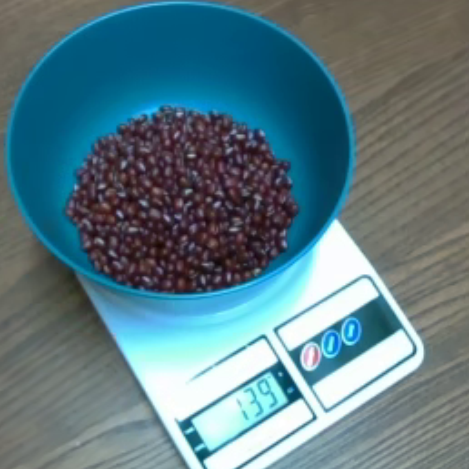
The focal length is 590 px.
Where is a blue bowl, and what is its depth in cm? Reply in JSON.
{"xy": [193, 55], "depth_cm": 33.5}
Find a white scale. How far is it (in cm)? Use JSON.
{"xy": [259, 366], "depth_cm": 33.4}
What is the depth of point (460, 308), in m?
0.37
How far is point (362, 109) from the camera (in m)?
0.42
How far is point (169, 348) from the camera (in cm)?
33.2
